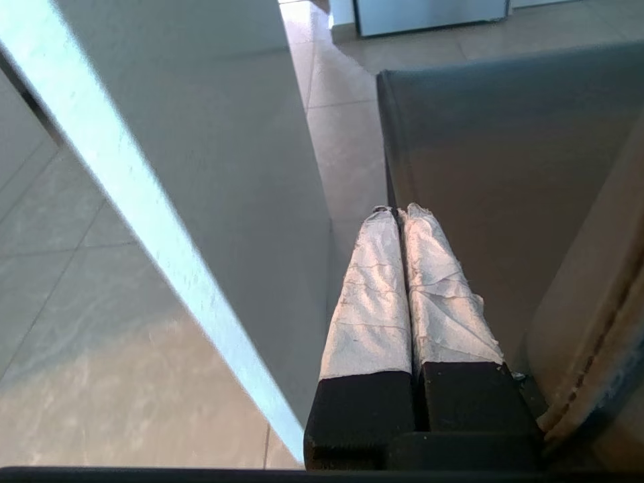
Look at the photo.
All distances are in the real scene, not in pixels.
Measured point to point, pixel (169, 259) and pixel (481, 21) are 1942 mm apart.
Of pixel (4, 304) and pixel (347, 347), the shallower in depth is pixel (347, 347).
Pixel (236, 406) and pixel (300, 412) differ in depth, and the closer of them is pixel (300, 412).
The camera sees pixel (144, 178) at a depth of 300 mm.
Pixel (300, 412) lies at a distance from pixel (347, 347) of about 597 mm.
The distance from pixel (144, 178) to pixel (4, 304) is 1107 mm.
The picture puts pixel (481, 21) at a depth of 1832 mm.
